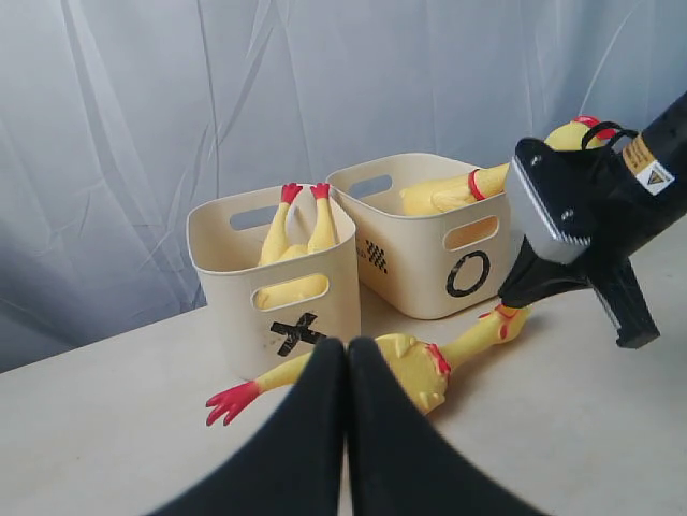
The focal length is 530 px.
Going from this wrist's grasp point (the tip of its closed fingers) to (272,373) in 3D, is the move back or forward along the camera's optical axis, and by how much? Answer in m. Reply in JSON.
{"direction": "forward", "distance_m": 0.308}

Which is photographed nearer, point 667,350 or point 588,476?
point 588,476

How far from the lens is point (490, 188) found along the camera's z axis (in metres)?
0.609

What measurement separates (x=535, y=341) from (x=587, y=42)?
706 millimetres

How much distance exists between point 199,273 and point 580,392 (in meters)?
0.387

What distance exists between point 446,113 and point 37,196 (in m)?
0.688

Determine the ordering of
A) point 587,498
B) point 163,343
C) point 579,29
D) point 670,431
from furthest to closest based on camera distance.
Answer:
point 579,29 → point 163,343 → point 670,431 → point 587,498

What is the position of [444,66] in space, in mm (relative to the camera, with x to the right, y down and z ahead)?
(182, -297, 941)

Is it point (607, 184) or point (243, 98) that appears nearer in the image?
point (607, 184)

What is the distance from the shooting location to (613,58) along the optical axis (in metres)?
1.068

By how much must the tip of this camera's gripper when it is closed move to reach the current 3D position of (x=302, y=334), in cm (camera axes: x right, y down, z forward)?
(-4.4, 7.5, 43.8)

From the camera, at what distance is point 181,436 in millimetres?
516

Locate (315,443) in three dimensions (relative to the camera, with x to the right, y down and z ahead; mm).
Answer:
(-4, 30, 75)

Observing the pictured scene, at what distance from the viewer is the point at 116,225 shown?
0.816 meters

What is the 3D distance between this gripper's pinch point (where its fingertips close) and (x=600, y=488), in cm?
38.9

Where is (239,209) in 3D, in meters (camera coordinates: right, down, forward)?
(-0.141, -0.034, 0.726)

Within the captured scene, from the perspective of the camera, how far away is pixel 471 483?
0.216ft

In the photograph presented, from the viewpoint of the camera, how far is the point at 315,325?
0.559m

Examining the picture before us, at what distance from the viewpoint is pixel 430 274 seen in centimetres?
61.0

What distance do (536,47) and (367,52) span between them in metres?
0.348

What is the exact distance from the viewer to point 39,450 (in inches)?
20.57

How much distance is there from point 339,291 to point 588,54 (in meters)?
0.798

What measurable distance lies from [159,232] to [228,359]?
0.337 metres

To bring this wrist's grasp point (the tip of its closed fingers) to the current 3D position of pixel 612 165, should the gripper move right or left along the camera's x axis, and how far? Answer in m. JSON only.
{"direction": "right", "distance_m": 0.170}

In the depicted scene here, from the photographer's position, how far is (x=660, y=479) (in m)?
0.411

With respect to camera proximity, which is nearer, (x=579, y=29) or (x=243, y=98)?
(x=243, y=98)

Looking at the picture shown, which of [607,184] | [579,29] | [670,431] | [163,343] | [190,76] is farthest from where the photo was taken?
[579,29]
